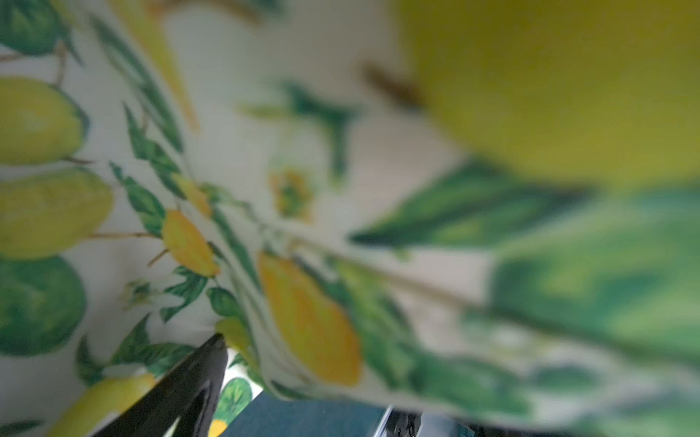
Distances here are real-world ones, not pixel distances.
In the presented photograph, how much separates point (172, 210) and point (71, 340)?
0.043 metres

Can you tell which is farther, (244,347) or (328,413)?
(328,413)

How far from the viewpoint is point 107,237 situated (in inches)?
3.03

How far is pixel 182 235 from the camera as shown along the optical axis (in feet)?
0.287

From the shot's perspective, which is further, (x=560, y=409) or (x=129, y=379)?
(x=129, y=379)

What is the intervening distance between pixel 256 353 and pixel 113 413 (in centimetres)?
4.4

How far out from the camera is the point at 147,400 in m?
0.065

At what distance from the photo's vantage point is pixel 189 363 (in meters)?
0.078

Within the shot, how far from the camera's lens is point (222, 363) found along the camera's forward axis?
0.307ft

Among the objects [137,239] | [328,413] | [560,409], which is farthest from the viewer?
[328,413]

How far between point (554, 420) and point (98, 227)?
5.37 inches

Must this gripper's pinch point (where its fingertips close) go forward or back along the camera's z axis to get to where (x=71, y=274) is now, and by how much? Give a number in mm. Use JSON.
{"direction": "back", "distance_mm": 23}

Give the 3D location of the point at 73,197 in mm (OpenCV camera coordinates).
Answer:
(-79, -4, 71)

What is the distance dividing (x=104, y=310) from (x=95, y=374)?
1.9 centimetres

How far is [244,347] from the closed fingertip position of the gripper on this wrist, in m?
0.041

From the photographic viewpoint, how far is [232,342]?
100mm

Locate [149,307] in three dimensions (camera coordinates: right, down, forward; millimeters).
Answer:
(-68, 31, 85)

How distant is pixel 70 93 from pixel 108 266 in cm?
4.8

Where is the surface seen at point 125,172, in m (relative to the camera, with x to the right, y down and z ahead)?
(-0.071, -0.012, 0.079)

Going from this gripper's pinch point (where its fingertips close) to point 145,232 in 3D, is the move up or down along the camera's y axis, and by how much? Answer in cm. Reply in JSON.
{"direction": "up", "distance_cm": 4.4}

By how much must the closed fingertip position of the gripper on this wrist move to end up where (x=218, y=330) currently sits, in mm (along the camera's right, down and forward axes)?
(-50, -7, 3)

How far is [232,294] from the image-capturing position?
9.3cm

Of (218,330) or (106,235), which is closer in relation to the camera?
(106,235)

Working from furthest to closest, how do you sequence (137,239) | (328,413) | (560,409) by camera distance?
(328,413), (137,239), (560,409)

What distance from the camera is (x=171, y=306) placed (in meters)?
0.089

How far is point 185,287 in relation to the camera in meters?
0.091

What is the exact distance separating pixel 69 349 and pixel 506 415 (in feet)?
0.411
